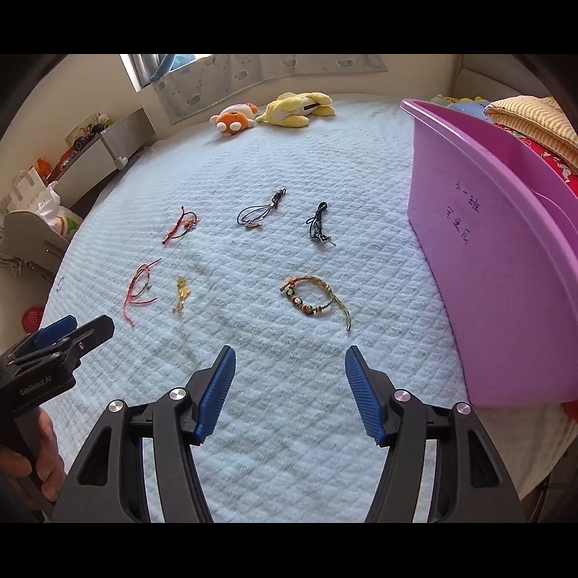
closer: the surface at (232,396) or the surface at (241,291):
surface at (232,396)
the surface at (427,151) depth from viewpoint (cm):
17
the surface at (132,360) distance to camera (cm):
25
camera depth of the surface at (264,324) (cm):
25
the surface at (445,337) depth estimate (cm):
21
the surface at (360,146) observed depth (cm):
42
